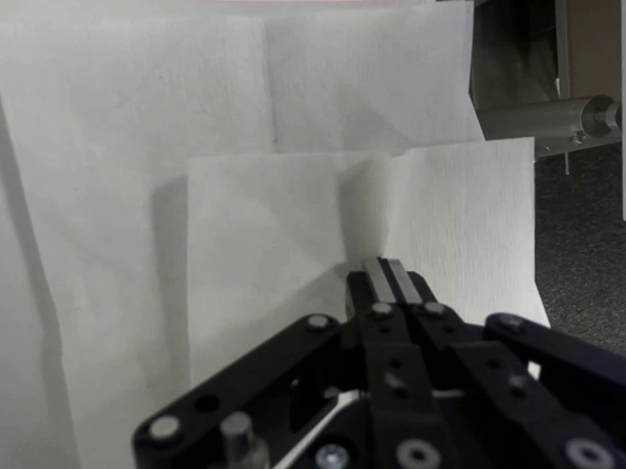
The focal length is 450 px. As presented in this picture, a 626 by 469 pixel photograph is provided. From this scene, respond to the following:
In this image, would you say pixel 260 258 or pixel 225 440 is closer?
pixel 225 440

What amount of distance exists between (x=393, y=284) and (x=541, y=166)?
1148mm

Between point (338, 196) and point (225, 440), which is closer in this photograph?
point (225, 440)

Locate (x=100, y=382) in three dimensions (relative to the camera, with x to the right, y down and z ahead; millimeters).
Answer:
(-78, 55, 161)

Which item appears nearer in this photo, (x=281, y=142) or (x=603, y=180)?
(x=281, y=142)

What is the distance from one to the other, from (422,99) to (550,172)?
3.742 ft

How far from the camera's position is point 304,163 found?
0.528 ft

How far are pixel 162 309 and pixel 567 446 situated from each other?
0.419 feet

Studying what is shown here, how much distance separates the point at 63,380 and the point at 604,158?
52.58 inches

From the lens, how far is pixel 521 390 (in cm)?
8.9

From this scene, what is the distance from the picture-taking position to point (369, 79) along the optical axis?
15.7 cm

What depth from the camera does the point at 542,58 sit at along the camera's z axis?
78.0cm

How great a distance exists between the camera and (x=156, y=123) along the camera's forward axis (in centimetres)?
14.6

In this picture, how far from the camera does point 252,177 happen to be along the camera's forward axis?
0.515ft

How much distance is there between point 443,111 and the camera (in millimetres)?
165

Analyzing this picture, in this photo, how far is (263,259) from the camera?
0.165 m

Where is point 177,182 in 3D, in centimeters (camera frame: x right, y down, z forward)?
(-4.7, -1.8, 15.1)

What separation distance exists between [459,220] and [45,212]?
5.91 inches

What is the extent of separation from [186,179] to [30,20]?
0.224 ft

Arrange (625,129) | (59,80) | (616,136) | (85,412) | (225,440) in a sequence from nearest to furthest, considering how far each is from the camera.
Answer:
(225,440), (59,80), (85,412), (625,129), (616,136)

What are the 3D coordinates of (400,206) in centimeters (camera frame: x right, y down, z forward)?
(3.3, -1.0, 17.0)

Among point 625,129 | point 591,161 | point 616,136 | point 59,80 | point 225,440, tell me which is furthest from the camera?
point 591,161

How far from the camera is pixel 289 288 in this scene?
0.555 feet
